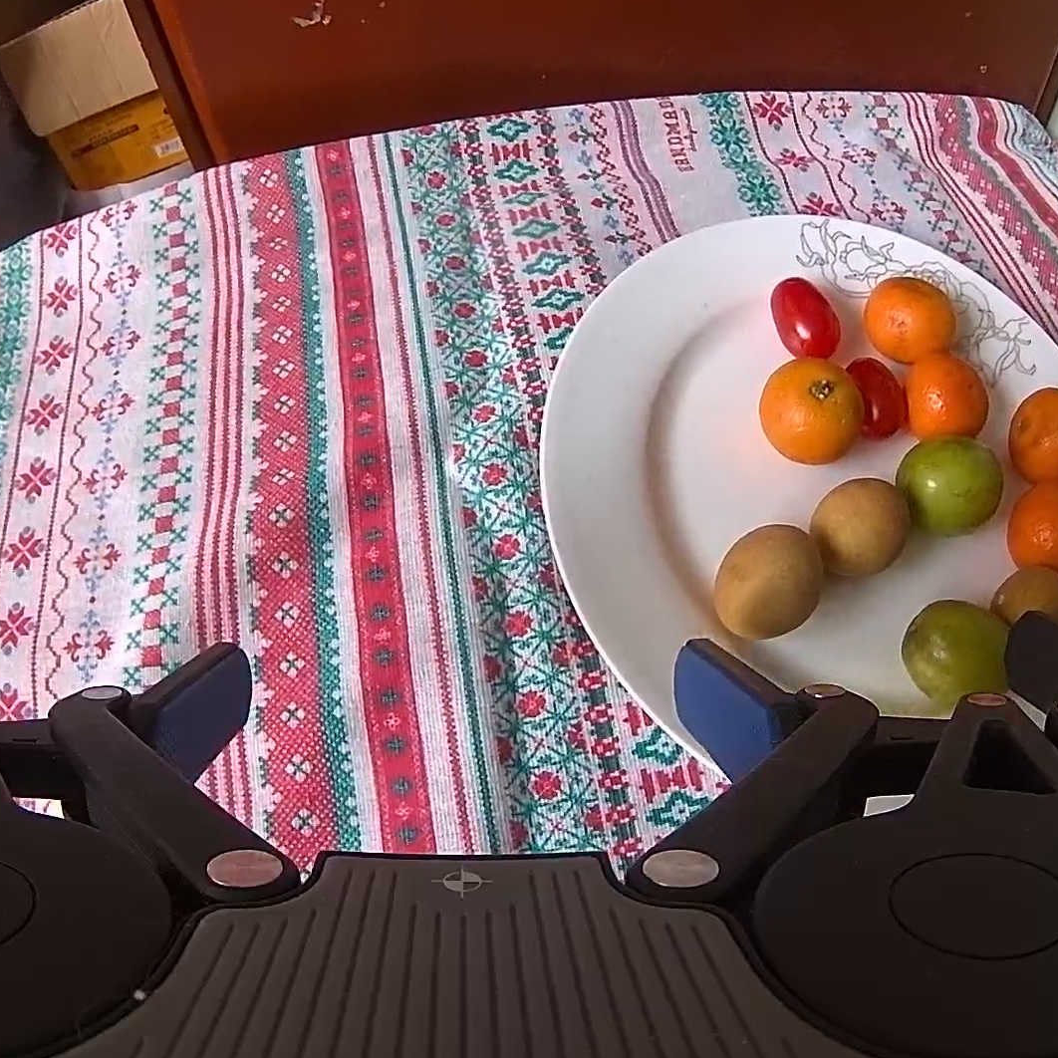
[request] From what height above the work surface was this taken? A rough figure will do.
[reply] About 195 mm.
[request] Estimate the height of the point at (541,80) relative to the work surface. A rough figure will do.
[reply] About 19 mm.
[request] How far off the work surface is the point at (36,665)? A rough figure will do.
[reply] About 0 mm.
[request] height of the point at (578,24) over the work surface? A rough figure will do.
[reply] About 45 mm.
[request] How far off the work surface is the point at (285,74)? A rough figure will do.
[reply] About 41 mm.
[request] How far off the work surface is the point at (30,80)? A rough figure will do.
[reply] About 23 mm.
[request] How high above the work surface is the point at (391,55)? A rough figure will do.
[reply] About 41 mm.
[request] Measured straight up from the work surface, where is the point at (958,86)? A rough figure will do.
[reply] About 15 mm.
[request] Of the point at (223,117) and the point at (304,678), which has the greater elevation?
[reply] The point at (223,117).
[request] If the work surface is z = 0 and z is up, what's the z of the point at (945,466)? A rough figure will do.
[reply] About 27 mm.
